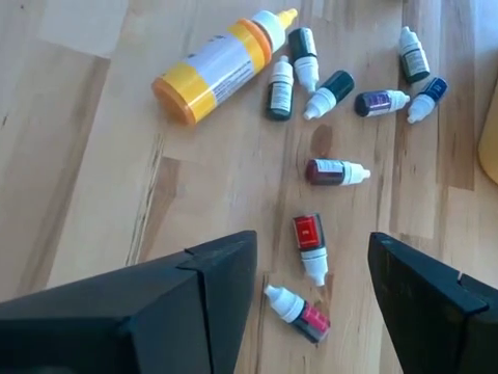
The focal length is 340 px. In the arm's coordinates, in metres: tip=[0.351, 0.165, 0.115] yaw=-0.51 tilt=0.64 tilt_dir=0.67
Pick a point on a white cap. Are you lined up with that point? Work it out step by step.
White cap: pixel (286, 302)
Spot straight below the gripper: (248, 257)
Gap right in the image ≈ 0.023 m
Gap up in the image ≈ -0.028 m
Image right, in the arm's axes = (cos(yaw), sin(yaw)) = (cos(-0.51), sin(-0.51)) = (0.873, -0.488)
Image up, in the arm's axes = (-sin(yaw), cos(yaw)) = (0.488, 0.873)
Move = gap right × image right + gap up × image up = 0.023 × (0.873, -0.488) + (-0.028) × (0.488, 0.873) = (0.006, -0.036) m
Target = tip + move = (0.351, 0.165) + (0.006, -0.036) = (0.357, 0.129) m
Distance to move = √(0.006² + (-0.036)²) = 0.036 m
Lined up (within 0.02 m)? 0.036 ≥ 0.02, so no
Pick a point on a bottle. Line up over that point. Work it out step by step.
Bottle: pixel (203, 78)
Spot straight below the gripper: (248, 257)
Gap right in the image ≈ -0.038 m
Gap up in the image ≈ 0.104 m
Image right, in the arm's axes = (cos(yaw), sin(yaw)) = (cos(-0.51), sin(-0.51)) = (0.873, -0.488)
Image up, in the arm's axes = (-sin(yaw), cos(yaw)) = (0.488, 0.873)
Move = gap right × image right + gap up × image up = -0.038 × (0.873, -0.488) + 0.104 × (0.488, 0.873) = (0.018, 0.109) m
Target = tip + move = (0.351, 0.165) + (0.018, 0.109) = (0.369, 0.274) m
Distance to move = √(0.018² + 0.109²) = 0.110 m
Lined up to begin with (within 0.02 m)? 0.110 ≥ 0.02, so no
